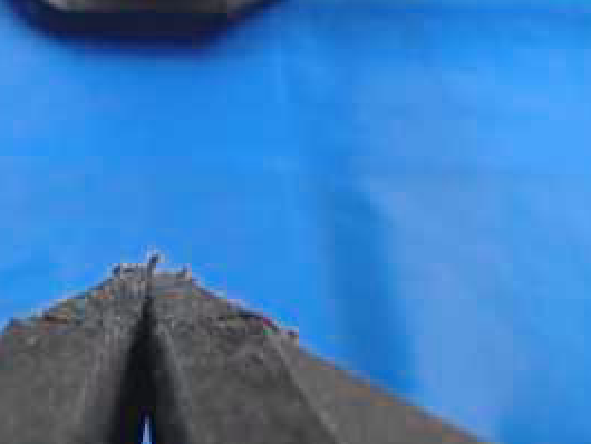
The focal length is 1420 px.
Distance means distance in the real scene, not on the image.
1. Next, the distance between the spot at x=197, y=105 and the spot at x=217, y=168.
5.6 centimeters
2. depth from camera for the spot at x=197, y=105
69.3 centimeters
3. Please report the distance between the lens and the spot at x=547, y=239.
62.4 centimeters
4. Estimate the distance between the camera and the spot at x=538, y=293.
58.6 centimeters
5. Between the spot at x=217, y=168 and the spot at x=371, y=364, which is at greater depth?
the spot at x=217, y=168
